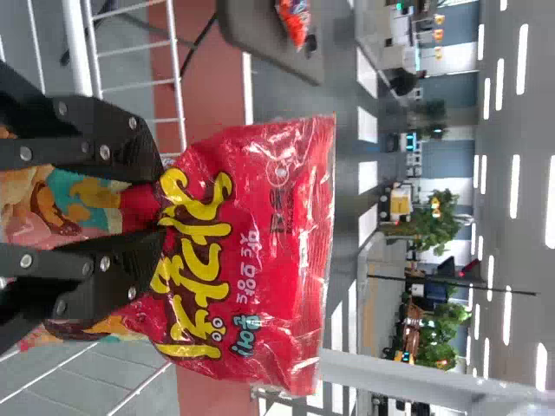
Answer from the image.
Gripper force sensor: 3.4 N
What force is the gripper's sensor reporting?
The gripper's force sensor reports 3.4 N.

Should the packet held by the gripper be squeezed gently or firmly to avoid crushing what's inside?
Gently

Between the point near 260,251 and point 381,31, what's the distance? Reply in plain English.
It comes to 6075 mm.

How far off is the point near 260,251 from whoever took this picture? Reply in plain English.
I'd estimate 184 mm.

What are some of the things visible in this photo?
A black gripper, a snack packet, white wire racks, green plants and ceiling lights are in view.

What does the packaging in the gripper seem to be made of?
Shiny plastic film

